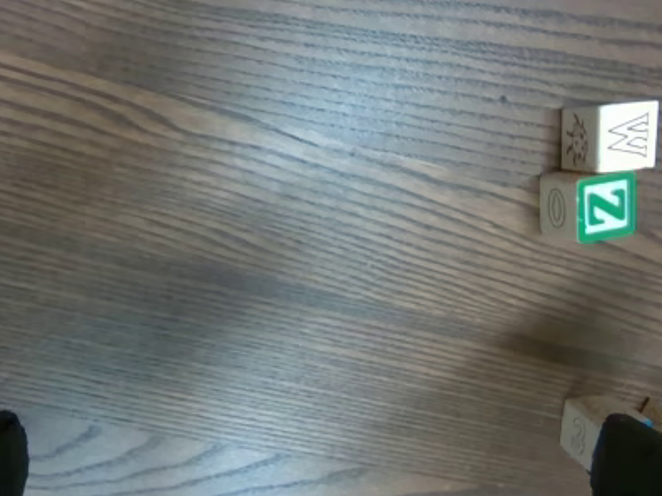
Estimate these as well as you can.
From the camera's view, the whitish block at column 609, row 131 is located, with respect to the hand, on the right.
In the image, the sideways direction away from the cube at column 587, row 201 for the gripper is left.
